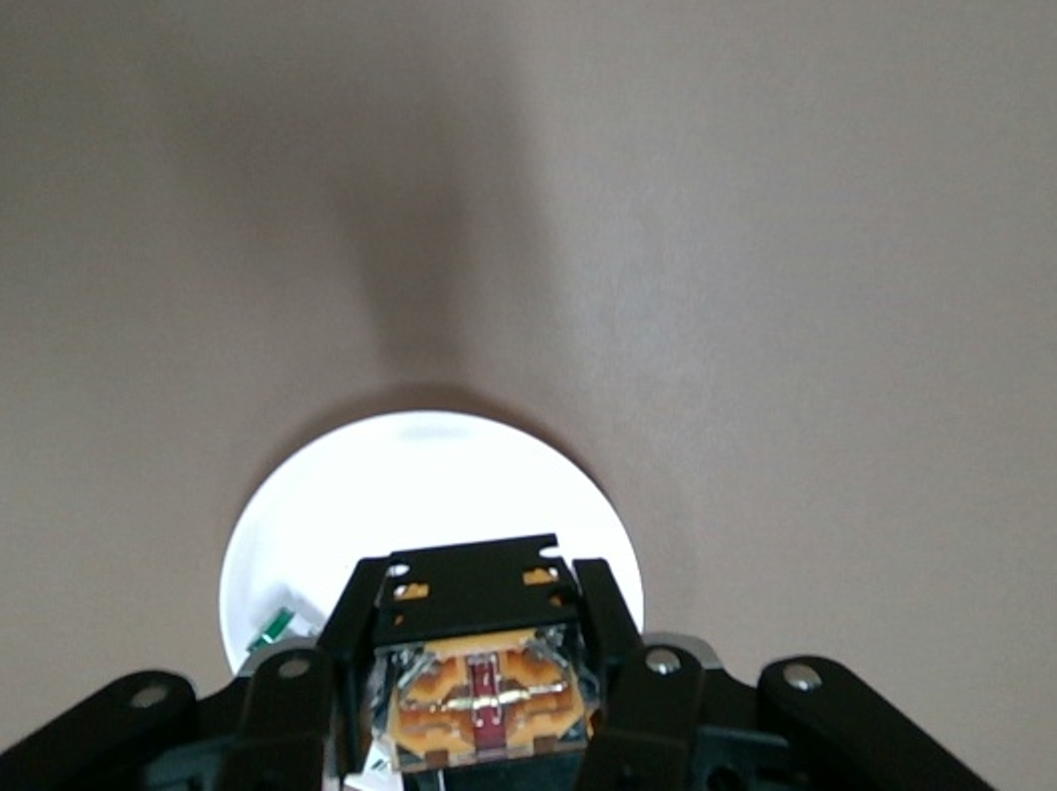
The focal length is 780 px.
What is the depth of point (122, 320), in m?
0.335
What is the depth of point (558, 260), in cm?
33.2
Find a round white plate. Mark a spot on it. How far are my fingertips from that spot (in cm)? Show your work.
Where the fingertips would meet: at (485, 596), depth ≈ 16.4 cm
Round white plate: at (408, 480), depth ≈ 34.0 cm
Ahead = object depth - fingertip depth = 34.0 - 16.4 = 17.6 cm
Right of the fingertips ≈ -4.5 cm
Down from the fingertips ≈ 1.3 cm
Distance = √(ahead² + right² + down²) = √(17.6² + (-4.5)² + 1.3²) = 18.2 cm
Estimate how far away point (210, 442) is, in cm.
34.3
